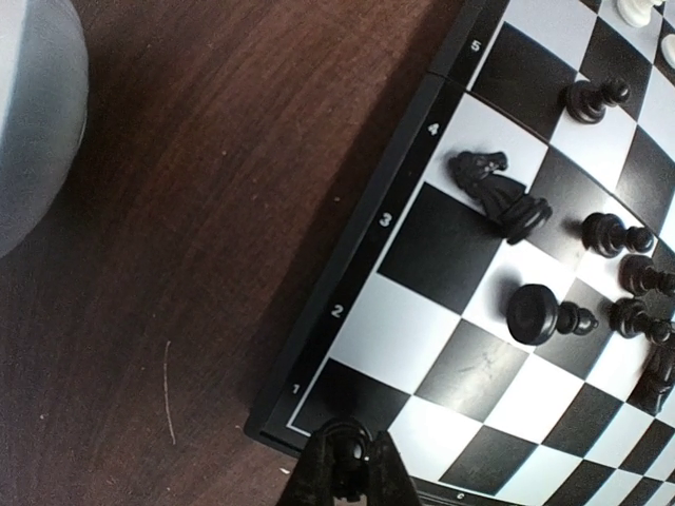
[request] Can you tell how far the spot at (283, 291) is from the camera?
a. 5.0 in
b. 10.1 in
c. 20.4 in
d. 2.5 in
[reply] a
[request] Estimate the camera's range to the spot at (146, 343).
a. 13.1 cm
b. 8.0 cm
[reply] a
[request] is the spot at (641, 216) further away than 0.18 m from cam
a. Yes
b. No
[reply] b
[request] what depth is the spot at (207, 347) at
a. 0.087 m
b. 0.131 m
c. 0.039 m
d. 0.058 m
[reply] b
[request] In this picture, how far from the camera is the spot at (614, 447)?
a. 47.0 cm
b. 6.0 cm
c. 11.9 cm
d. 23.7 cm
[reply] c
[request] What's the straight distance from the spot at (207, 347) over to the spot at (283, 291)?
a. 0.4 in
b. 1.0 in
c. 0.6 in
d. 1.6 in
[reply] d
